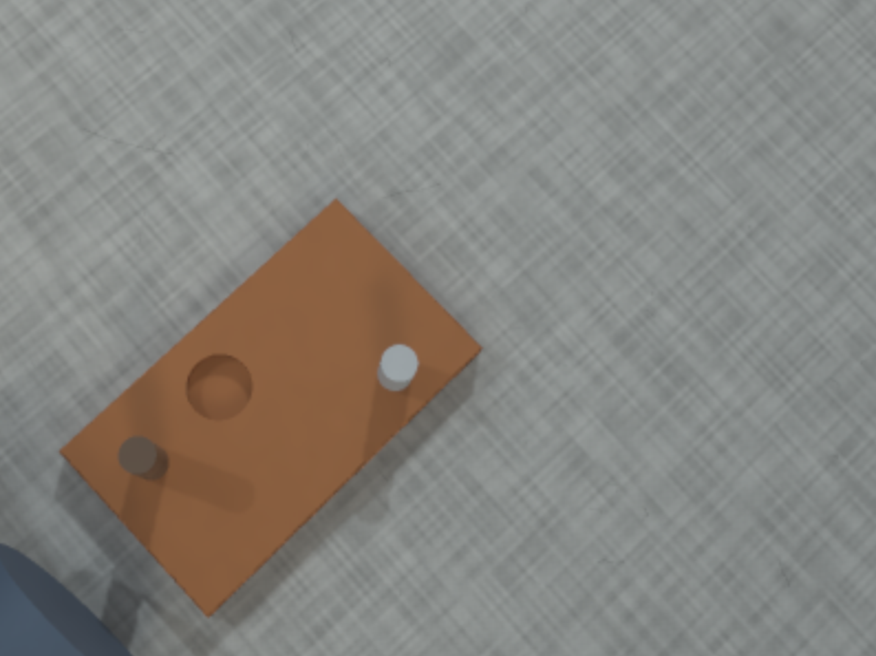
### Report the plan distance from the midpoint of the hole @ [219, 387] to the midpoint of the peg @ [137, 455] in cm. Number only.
2.0

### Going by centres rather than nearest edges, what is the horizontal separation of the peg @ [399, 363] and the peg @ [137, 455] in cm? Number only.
5.3

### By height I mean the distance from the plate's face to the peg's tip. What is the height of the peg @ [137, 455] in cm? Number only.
2.2

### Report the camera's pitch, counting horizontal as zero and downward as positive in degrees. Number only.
79

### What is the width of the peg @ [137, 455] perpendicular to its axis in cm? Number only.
0.7

